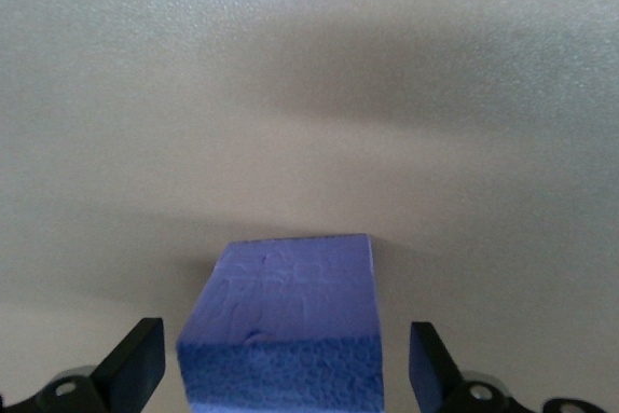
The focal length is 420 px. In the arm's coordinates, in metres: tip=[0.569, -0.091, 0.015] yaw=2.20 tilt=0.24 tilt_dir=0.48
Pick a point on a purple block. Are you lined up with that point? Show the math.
Purple block: at (280, 353)
Spot straight below the gripper: (287, 342)
Error right in the image ≈ 0.003 m
Error up in the image ≈ 0.029 m (measured in the arm's xy plane; from this camera angle, the point appears below the landing spot)
Image right, in the arm's axes = (cos(yaw), sin(yaw)) = (cos(2.20), sin(2.20)) = (-0.589, 0.808)
Image up, in the arm's axes = (-sin(yaw), cos(yaw)) = (-0.808, -0.589)
Move = error right · image right + error up · image up = 0.003 · (-0.589, 0.808) + 0.029 · (-0.808, -0.589) = (-0.025, -0.015) m
New position = tip + move = (0.569, -0.091) + (-0.025, -0.015) = (0.544, -0.106) m
Distance to move = √((-0.025)² + (-0.015)²) = 0.029 m
Lined up (within 0.02 m)? 0.029 ≥ 0.02, so no
